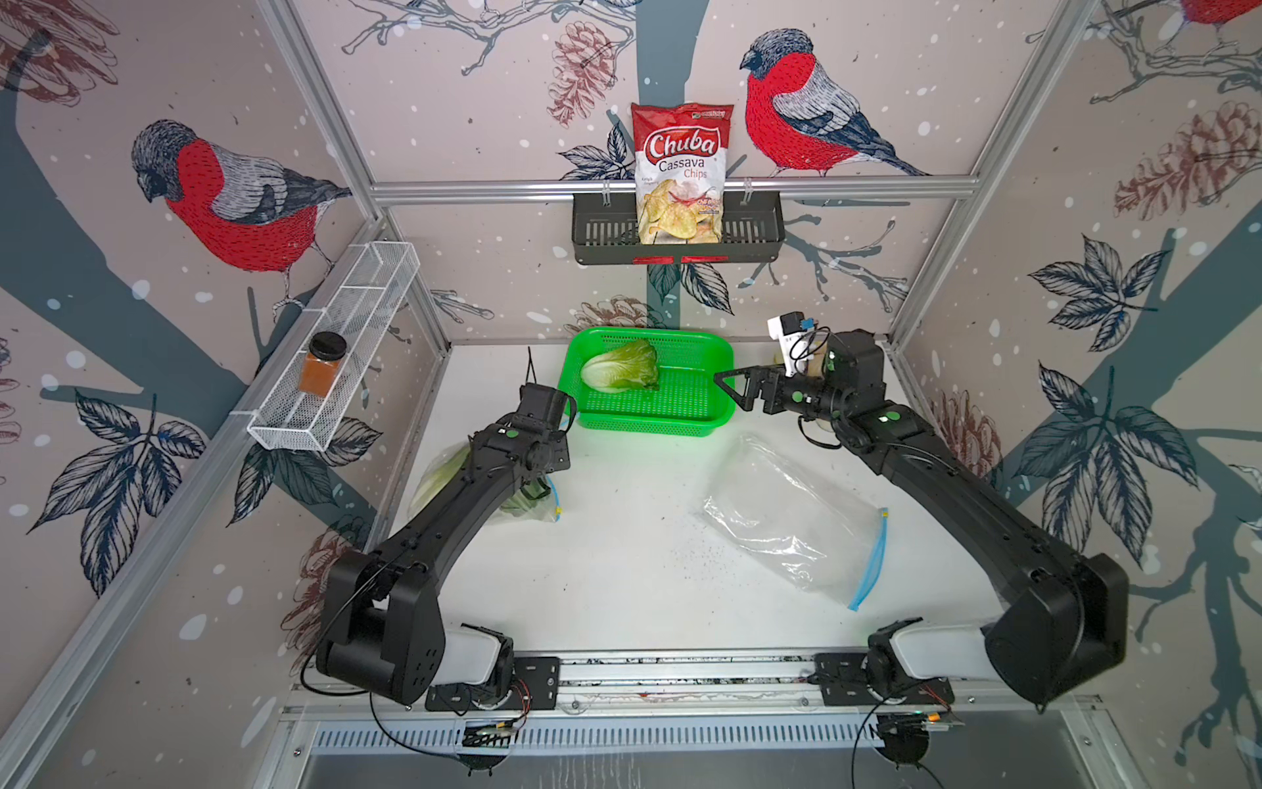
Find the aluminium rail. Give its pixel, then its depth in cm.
(607, 682), 76.1 cm
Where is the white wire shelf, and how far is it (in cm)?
(360, 300), 87.9 cm
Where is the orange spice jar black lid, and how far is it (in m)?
(319, 366), 0.674 m
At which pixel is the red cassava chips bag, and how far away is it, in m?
(680, 152), 0.868 m
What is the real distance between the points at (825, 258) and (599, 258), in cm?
55.4
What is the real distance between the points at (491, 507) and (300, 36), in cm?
79.4
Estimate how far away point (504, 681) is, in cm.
66.9
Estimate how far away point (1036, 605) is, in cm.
39.9
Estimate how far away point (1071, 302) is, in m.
0.766
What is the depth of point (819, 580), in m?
0.819
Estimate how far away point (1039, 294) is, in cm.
82.1
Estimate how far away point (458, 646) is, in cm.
55.2
